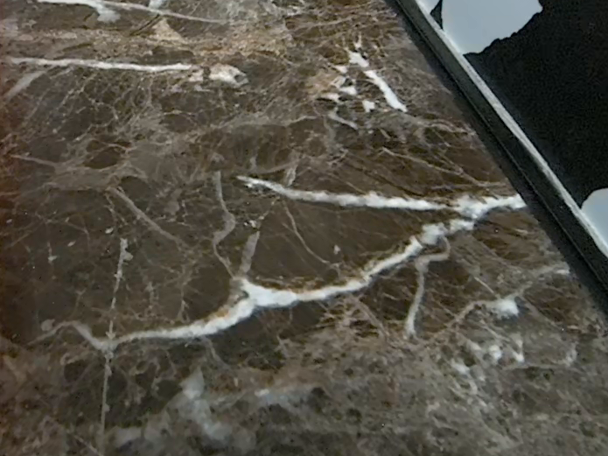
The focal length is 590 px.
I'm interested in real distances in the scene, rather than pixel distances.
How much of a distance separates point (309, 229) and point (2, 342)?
0.11 m

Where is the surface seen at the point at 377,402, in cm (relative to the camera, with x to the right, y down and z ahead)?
(1.9, 4.8, 19.6)

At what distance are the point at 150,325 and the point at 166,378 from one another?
0.02m

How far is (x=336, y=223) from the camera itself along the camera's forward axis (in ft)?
0.75

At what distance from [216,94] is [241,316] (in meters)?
0.10

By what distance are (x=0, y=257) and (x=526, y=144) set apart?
293 mm

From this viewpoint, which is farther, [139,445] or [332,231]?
[332,231]

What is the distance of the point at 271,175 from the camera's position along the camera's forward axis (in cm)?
23.2

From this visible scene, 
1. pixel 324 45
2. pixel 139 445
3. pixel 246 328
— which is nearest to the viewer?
pixel 139 445

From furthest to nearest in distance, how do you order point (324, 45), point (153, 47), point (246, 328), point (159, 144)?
point (324, 45) > point (153, 47) > point (159, 144) > point (246, 328)

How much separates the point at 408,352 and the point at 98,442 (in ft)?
0.34

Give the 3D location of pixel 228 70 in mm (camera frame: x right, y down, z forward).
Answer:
(-33, -65, 257)

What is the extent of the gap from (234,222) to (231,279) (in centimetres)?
2.2

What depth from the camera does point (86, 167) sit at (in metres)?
0.20

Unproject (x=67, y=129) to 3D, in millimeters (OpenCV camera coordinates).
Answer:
(-90, -34, 210)

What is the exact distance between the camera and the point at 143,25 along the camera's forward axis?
0.837 feet

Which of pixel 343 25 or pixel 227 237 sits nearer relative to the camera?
pixel 227 237

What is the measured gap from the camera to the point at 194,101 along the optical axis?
24.0cm

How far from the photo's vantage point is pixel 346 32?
29.7cm

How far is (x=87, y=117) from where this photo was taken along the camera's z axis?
216mm

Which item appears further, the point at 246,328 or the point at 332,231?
the point at 332,231

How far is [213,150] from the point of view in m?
0.23

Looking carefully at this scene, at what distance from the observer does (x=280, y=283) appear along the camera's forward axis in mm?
207
